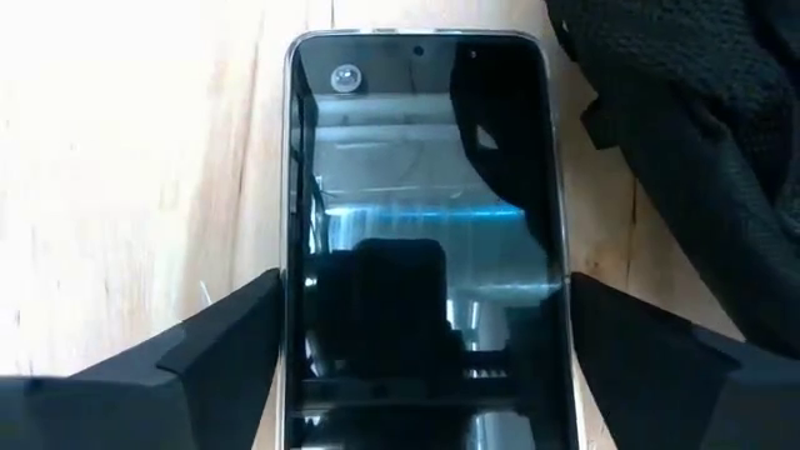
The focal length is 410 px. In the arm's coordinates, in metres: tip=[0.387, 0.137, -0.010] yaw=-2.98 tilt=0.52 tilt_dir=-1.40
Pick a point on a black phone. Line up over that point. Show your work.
Black phone: at (425, 225)
Where the gripper would land: (438, 296)
Error right in the image: about -0.003 m
Error up in the image: about 0.019 m
Image right, in the arm's axes = (cos(yaw), sin(yaw)) = (cos(-2.98), sin(-2.98)) = (-0.987, -0.161)
Image up, in the arm's axes = (-sin(yaw), cos(yaw)) = (0.161, -0.987)
Move = error right * image right + error up * image up = -0.003 * (-0.987, -0.161) + 0.019 * (0.161, -0.987) = (0.006, -0.018) m
Goal = tip + move = (0.387, 0.137) + (0.006, -0.018) = (0.393, 0.119) m
Length of the move = sqrt(0.006^2 + (-0.018)^2) = 0.019 m
Lined up already (within 0.02 m)? 0.019 < 0.02, so yes
